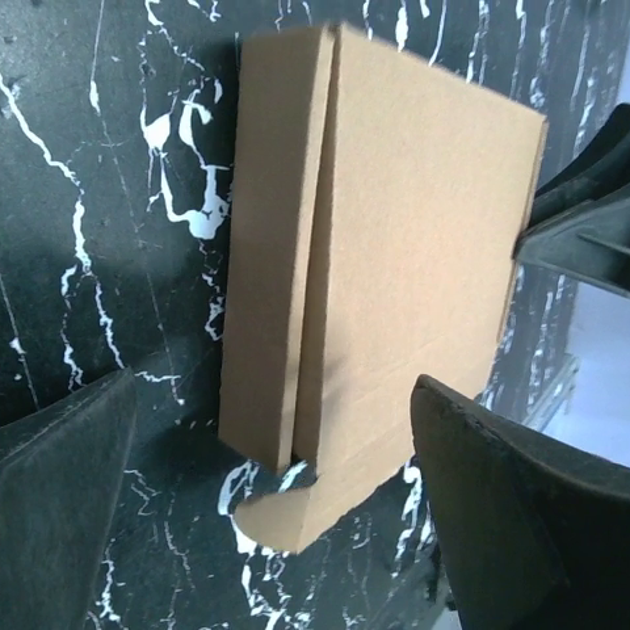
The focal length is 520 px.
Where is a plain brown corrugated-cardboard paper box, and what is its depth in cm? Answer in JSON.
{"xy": [385, 171], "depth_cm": 15.9}
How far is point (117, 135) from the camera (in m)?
0.13
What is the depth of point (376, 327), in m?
0.17
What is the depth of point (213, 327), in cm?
17.2
